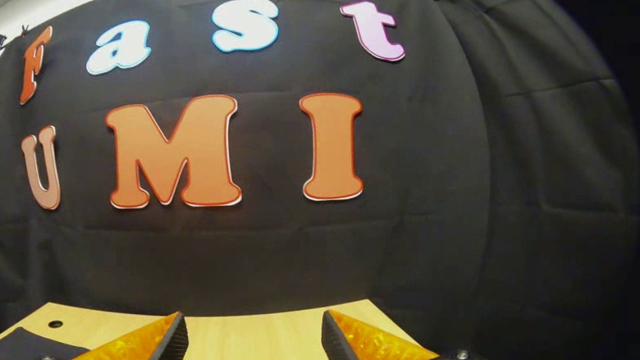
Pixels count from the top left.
**Can you tell if point (229, 163) is more than 40 centimeters away from the camera? True or false?**
true

**What's the distance to point (257, 161) from the camera position in centimeters? Round it.**
60 centimeters

**Point (160, 149) is how far from the camera in centimeters? Round it.**
53 centimeters

**how far away is point (398, 165) from the camera in this shot
In centimeters, please. Round it.**
71 centimeters

**What is the distance between the camera and point (334, 151) in centimeters? Round it.**
65 centimeters

**Based on this photo, what's the distance between point (398, 165) and point (334, 151) in centimeters? Round it.**
19 centimeters

**Can you estimate how far point (229, 163) is from point (187, 72) in centimeters? Round it.**
30 centimeters

